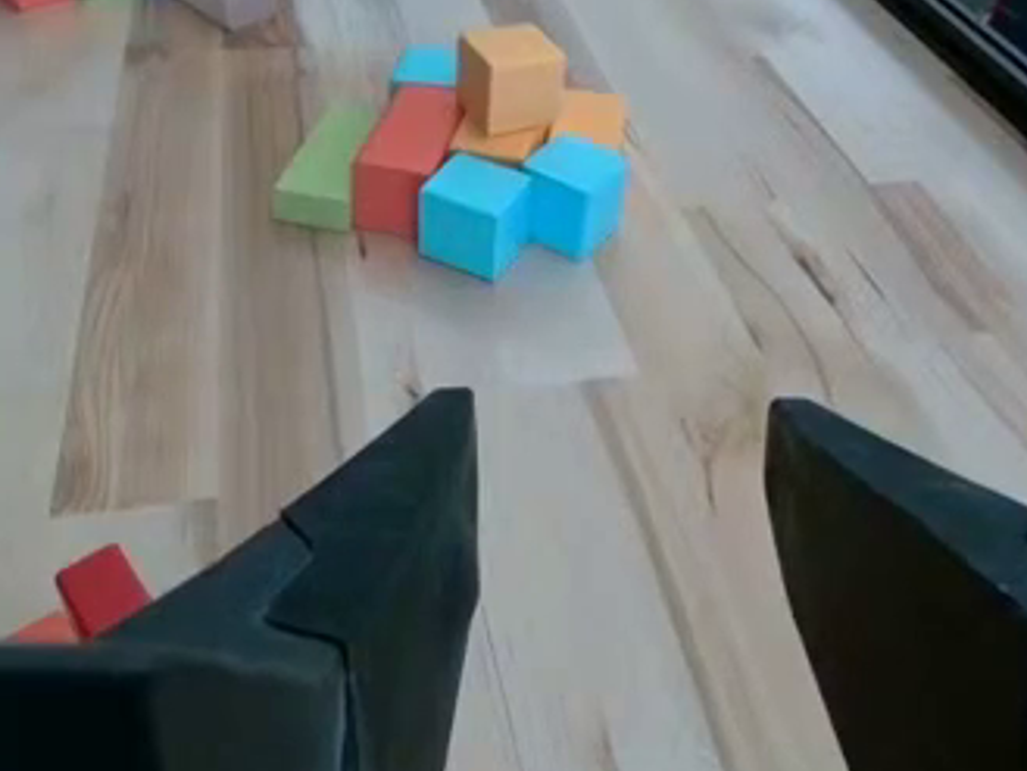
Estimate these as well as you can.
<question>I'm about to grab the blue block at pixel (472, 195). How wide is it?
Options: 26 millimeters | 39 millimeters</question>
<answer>39 millimeters</answer>
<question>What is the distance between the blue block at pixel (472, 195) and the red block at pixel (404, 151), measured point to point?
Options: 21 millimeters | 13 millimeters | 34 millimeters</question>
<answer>34 millimeters</answer>
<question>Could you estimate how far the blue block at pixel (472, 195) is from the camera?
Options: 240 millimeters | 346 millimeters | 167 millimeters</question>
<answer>346 millimeters</answer>
